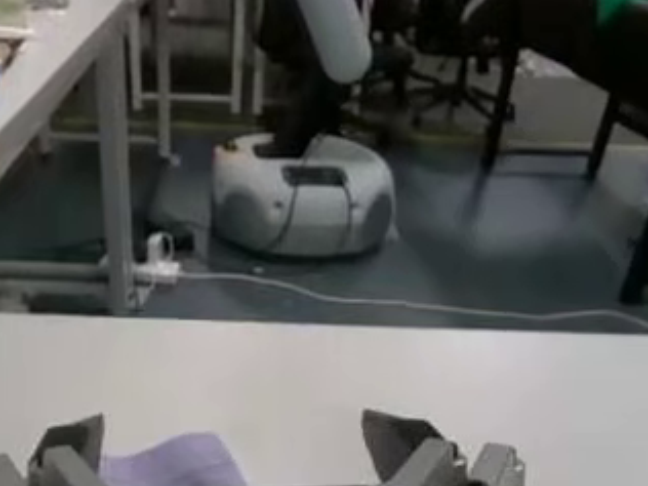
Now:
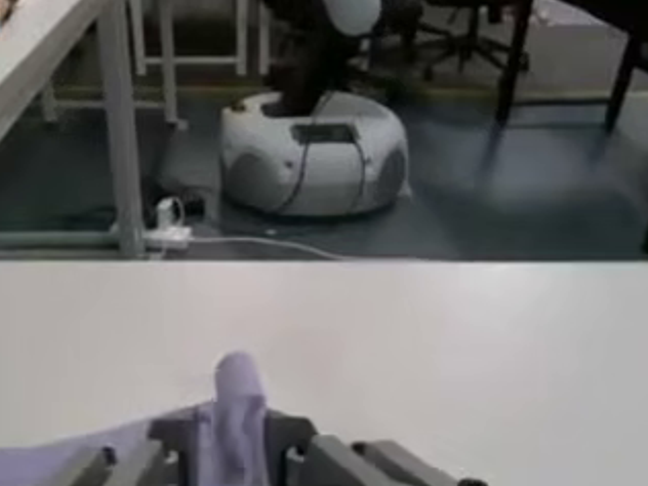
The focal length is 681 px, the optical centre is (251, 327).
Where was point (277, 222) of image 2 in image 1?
[265, 260]
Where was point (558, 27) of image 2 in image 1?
[544, 78]
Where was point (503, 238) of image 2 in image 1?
[485, 284]
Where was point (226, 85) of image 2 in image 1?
[220, 122]
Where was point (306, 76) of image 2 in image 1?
[298, 122]
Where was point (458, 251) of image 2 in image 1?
[441, 294]
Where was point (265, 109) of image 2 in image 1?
[257, 150]
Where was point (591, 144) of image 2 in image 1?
[572, 194]
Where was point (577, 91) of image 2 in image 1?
[560, 142]
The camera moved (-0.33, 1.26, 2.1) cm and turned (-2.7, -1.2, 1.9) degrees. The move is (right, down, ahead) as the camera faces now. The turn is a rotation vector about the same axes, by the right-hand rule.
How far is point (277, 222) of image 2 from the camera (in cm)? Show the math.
In image 1: (265, 260)
Lens distortion: small
Without the rotation = (265, 260) rotated by (2.7, 1.2, -1.9) degrees = (277, 227)
Shift in y = 227 - 222 = 5 px, too small to triangulate
Depth by eye ≈ 205.3 cm
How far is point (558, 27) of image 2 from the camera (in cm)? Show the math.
In image 1: (544, 78)
Lens distortion: small
Without the rotation = (544, 78) rotated by (2.7, 1.2, -1.9) degrees = (558, 28)
Shift in y = 28 - 27 = 1 px, too small to triangulate
Depth by eye ≈ 389.1 cm
